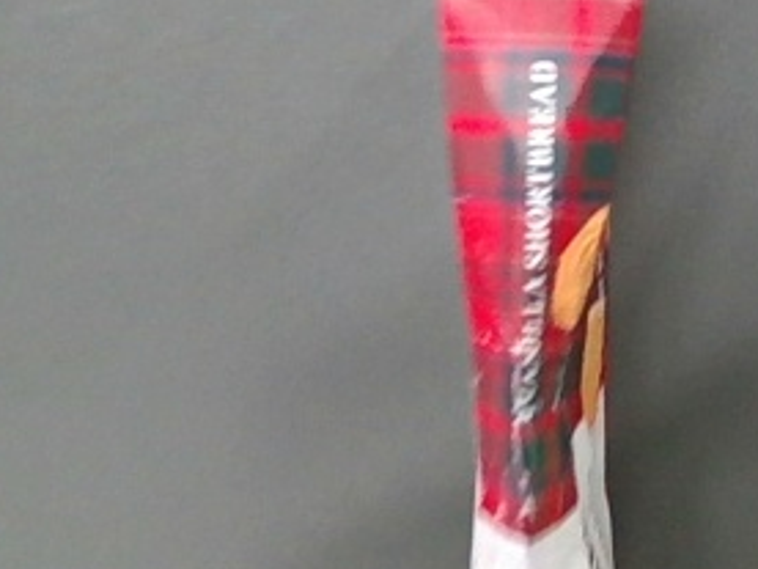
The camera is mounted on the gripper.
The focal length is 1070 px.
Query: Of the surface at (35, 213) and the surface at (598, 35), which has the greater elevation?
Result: surface at (598, 35)
